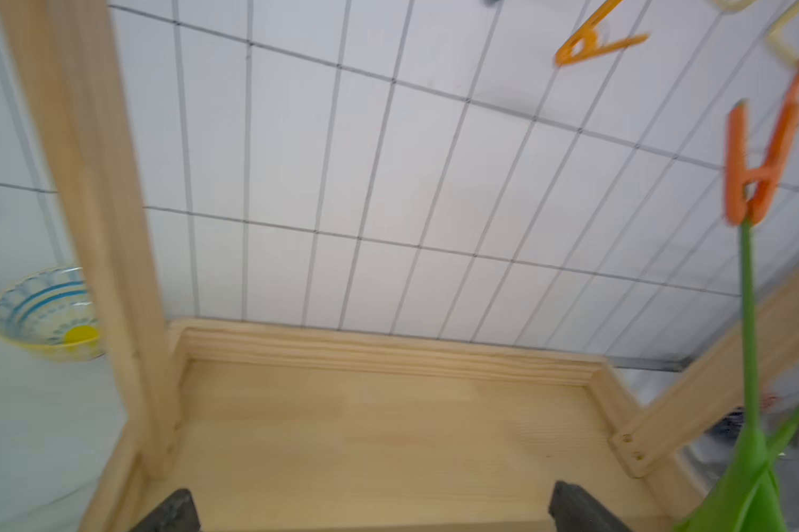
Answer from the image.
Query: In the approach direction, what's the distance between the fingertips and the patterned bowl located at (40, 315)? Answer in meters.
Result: 0.245 meters
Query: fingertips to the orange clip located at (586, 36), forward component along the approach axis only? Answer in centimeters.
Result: 32.3 centimeters
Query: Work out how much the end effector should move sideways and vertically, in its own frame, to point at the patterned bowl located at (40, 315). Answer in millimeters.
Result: 321 millimeters to the left and 85 millimeters down
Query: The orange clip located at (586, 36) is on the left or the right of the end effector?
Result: Right
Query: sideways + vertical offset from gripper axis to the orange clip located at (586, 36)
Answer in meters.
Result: 0.195 meters to the right and 0.139 meters up
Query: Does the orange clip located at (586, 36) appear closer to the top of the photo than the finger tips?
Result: Yes
